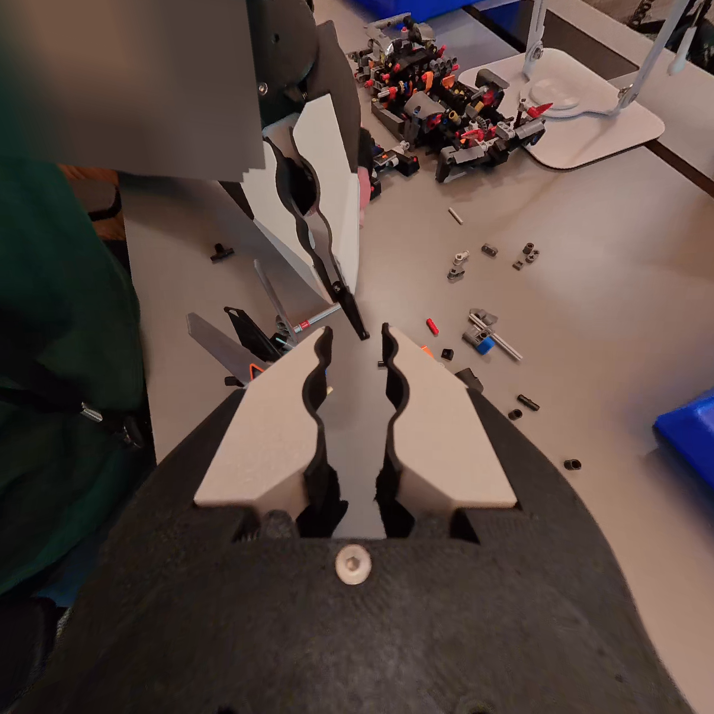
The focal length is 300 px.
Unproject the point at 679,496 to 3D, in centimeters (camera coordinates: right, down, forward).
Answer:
(22.0, 9.5, 20.4)

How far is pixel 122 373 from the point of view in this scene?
0.24 metres

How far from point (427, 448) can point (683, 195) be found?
44.5 centimetres

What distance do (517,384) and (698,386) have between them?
0.446 ft

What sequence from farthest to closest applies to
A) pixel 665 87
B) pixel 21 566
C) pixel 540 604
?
pixel 665 87
pixel 21 566
pixel 540 604

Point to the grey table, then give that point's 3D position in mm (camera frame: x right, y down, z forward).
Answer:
(579, 309), at (197, -42, 266)

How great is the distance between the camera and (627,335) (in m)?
0.25

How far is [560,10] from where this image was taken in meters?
0.48

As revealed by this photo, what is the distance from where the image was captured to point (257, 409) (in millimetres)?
85

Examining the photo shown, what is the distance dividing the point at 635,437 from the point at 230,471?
0.28m

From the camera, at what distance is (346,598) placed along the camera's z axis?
45 mm

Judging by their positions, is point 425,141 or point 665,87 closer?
point 425,141

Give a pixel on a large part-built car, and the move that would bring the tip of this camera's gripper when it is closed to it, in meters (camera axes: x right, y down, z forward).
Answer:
(444, 112), offset (0.091, -0.240, 0.159)

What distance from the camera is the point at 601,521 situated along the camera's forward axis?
20.0cm

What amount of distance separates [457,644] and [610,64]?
2.204 feet

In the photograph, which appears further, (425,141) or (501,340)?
(425,141)

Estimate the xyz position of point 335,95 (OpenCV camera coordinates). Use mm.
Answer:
(-11, -136, 155)

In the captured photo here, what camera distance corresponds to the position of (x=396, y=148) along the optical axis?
0.35m

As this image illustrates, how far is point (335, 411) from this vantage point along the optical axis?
240 millimetres
